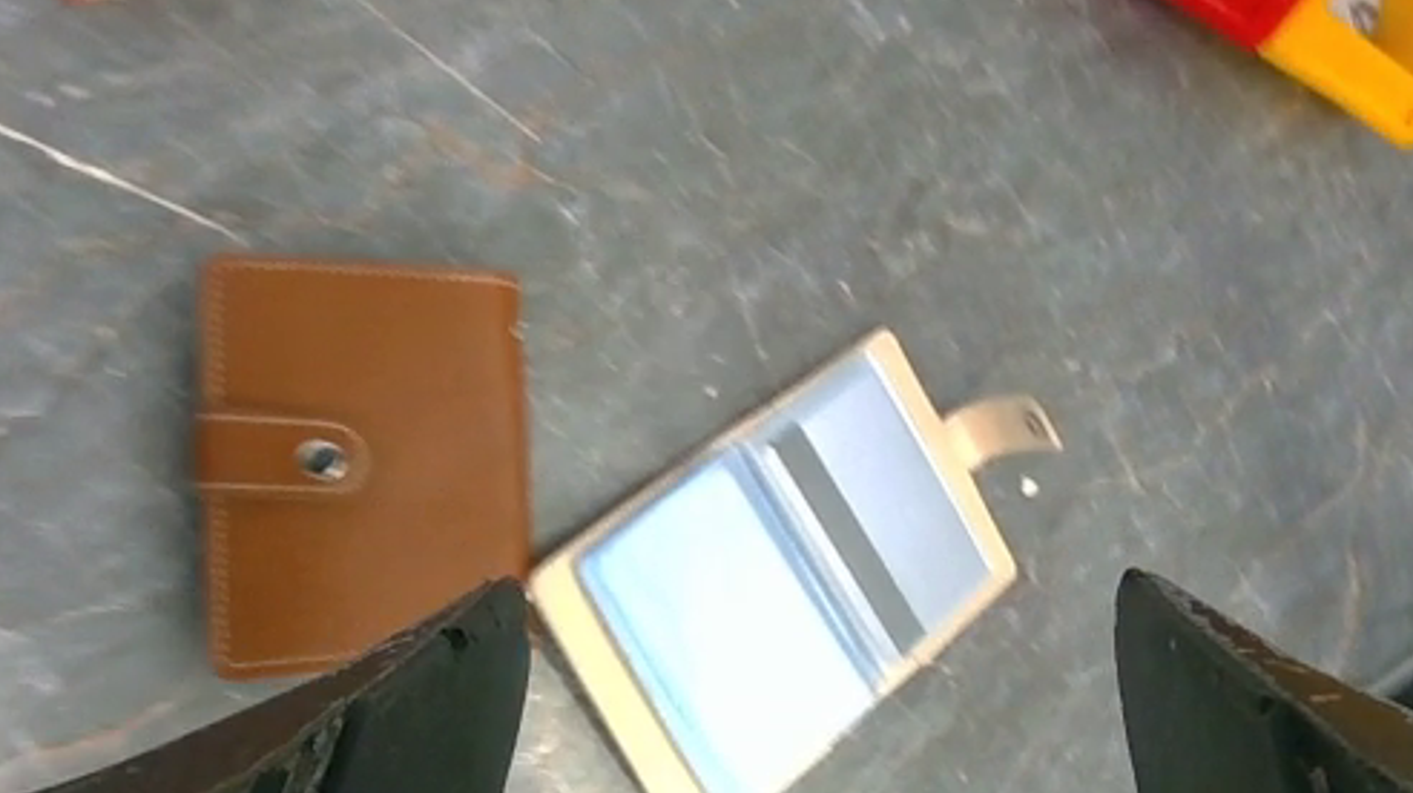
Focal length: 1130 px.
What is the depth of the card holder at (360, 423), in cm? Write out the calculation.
Real size: about 8.0 cm
Opposite edges: (196, 466), (524, 466)
Apparent size = 524 - 196 = 328 px
Distance = focal length * real size / apparent size = 1130 * 8.0 / 328 = 27.6 cm
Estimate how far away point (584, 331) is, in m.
0.339
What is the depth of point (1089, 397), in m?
0.452
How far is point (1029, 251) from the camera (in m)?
0.442
